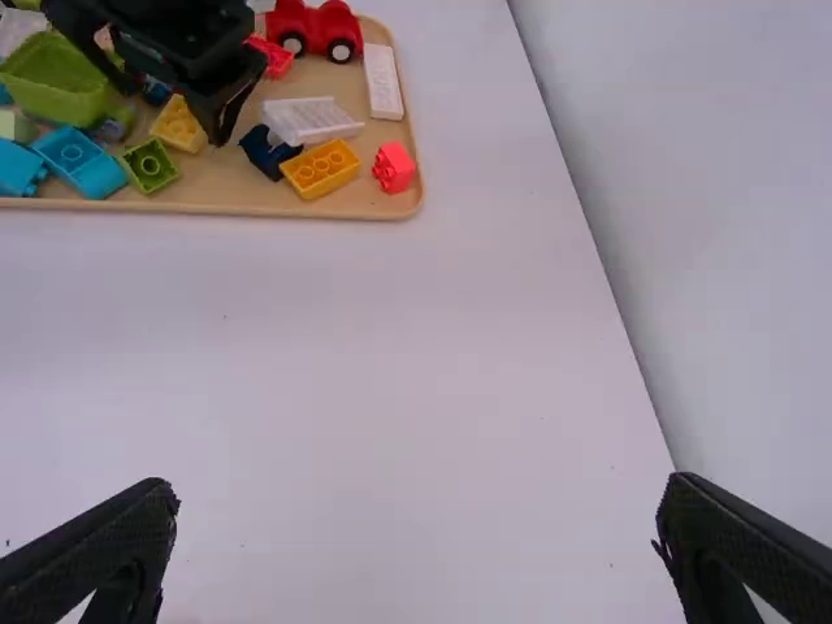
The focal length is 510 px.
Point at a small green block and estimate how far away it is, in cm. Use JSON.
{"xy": [151, 169], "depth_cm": 39.3}
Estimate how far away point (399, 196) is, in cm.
46.6
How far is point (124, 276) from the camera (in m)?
0.365
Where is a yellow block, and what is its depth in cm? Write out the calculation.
Location: (325, 168)
Opposite edges: (292, 184), (354, 153)
Size in pixels = √((354 - 292)² + (184 - 153)²) = 69 px
True size ≈ 6.2 cm
Depth = focal length × true size / size in pixels = 510 × 6.2 / 69 = 45.8 cm
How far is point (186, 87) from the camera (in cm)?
31.5
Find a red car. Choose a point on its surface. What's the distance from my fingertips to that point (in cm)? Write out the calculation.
Where the fingertips would meet: at (421, 504), depth ≈ 9.5 cm
Red car: at (328, 31), depth ≈ 49.8 cm
Ahead = object depth - fingertip depth = 49.8 - 9.5 = 40.3 cm
Right of the fingertips ≈ -8.9 cm
Down from the fingertips ≈ -31.7 cm
Distance = √(ahead² + right² + down²) = √(40.3² + (-8.9)² + (-31.7)²) = 52.0 cm
